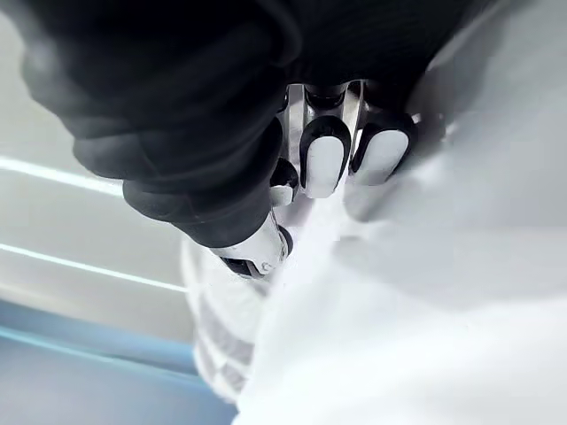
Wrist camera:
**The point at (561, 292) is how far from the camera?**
about 7.1 centimetres

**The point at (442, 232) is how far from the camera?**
about 9.7 centimetres

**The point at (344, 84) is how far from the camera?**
about 8.7 centimetres

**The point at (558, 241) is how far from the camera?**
about 7.2 centimetres

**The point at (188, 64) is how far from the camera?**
about 4.4 centimetres

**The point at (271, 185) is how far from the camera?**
about 10.9 centimetres

